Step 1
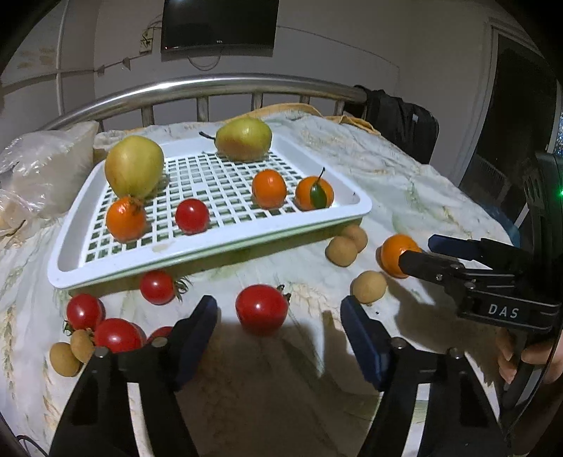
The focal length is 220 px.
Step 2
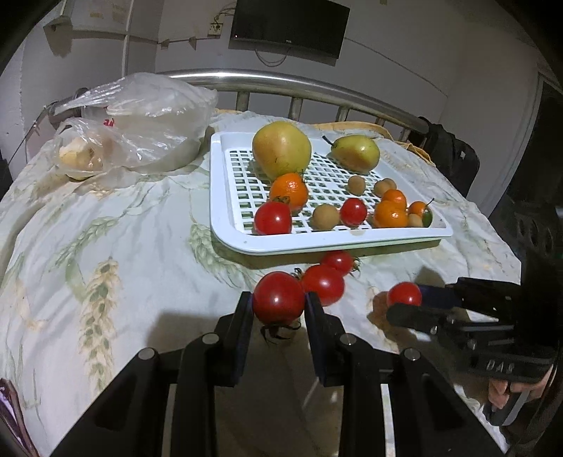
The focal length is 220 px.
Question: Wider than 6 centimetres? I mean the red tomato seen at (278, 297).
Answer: no

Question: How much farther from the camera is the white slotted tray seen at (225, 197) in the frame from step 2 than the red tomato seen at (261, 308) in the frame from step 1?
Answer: 5.9 centimetres

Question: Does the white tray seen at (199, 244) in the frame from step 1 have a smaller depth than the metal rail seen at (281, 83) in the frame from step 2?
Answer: yes

